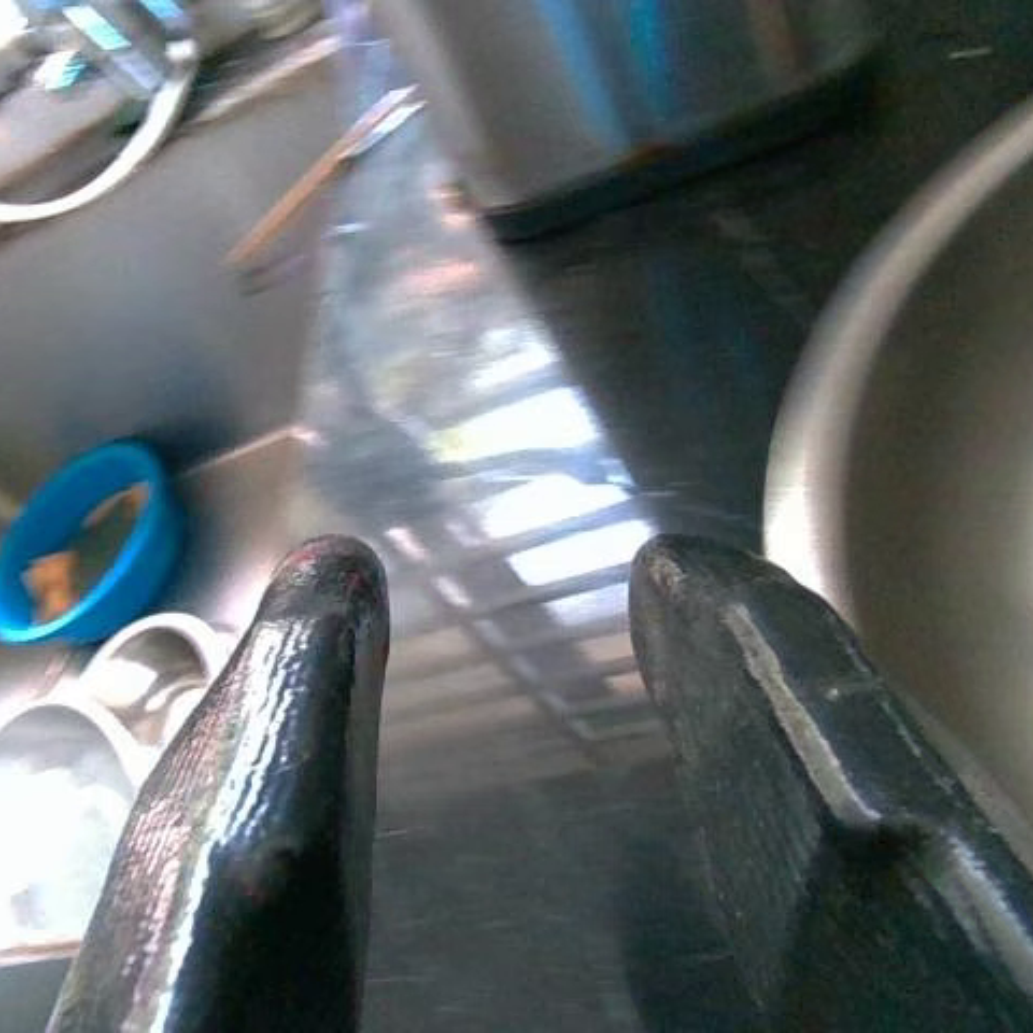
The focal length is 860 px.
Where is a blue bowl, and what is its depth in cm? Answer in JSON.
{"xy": [52, 515], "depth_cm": 65.8}
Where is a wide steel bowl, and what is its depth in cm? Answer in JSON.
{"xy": [943, 463], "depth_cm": 13.9}
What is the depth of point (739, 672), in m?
0.07
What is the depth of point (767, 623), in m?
0.07
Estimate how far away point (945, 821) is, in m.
0.06
